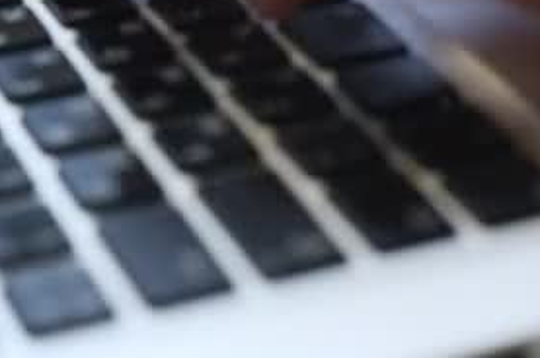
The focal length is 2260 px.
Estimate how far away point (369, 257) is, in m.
0.37
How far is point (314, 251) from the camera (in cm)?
36.6
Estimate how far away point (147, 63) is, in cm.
42.2
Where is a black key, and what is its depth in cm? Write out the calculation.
Position in the image: (270, 226)
Edge pixels: (211, 183), (332, 265)
Size in the image = √((332 - 211)² + (265 - 183)²) = 146 px
Physical size ≈ 2.4 cm
Depth = focal length · physical size / size in the image = 2260 · 2.4 / 146 = 37.2 cm
